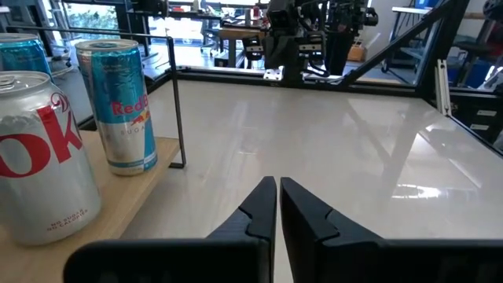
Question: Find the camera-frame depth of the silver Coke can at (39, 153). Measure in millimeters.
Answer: It's roughly 165 millimeters from the lens.

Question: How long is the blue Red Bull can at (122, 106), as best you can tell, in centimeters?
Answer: Approximately 14.0 centimeters.

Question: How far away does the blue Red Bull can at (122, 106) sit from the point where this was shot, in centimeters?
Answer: Roughly 24.1 centimeters.

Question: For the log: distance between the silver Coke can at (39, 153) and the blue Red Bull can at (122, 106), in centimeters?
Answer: Just about 8.8 centimeters.

